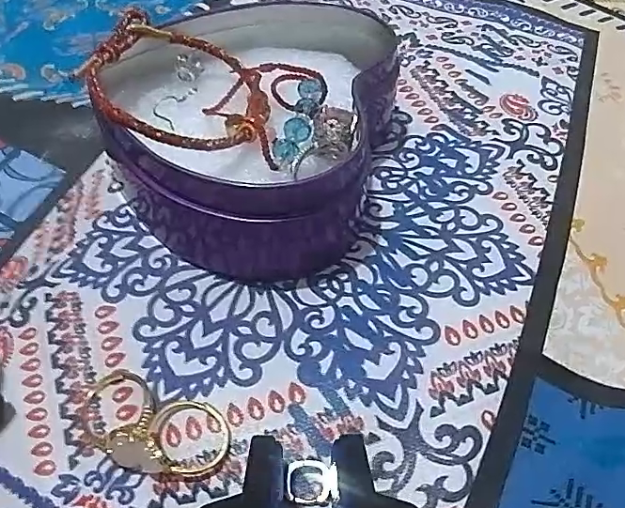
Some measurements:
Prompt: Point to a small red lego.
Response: I don't see the small red lego anywhere in the frame.

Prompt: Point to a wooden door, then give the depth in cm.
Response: I can't spot any wooden door.

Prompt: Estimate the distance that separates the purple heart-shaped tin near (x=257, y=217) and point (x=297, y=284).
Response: The Euclidean distance from the purple heart-shaped tin near (x=257, y=217) to point (x=297, y=284) measures 2.4 centimetres.

